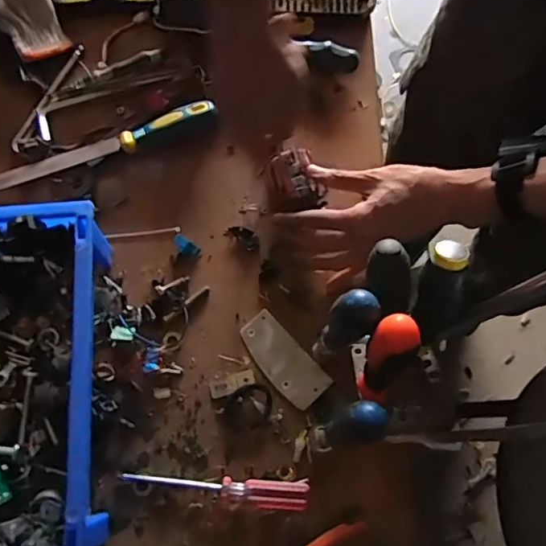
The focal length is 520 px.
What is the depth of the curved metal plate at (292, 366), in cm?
51.4
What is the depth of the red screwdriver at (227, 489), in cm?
47.0
